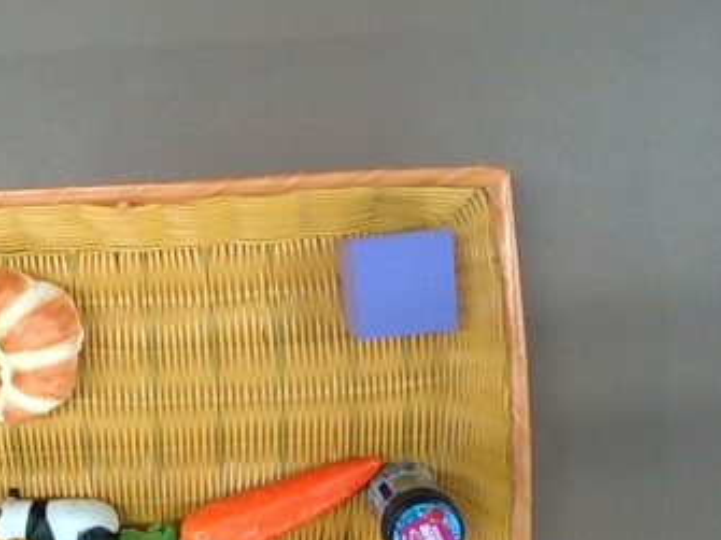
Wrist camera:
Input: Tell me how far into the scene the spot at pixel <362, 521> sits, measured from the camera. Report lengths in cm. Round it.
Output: 57 cm
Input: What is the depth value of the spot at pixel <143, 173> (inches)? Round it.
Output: 22 in
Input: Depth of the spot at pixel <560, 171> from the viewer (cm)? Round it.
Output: 59 cm
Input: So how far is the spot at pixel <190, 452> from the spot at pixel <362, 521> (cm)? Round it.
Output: 13 cm
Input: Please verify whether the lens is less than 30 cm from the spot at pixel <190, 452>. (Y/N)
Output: N
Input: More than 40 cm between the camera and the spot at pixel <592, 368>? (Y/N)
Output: Y
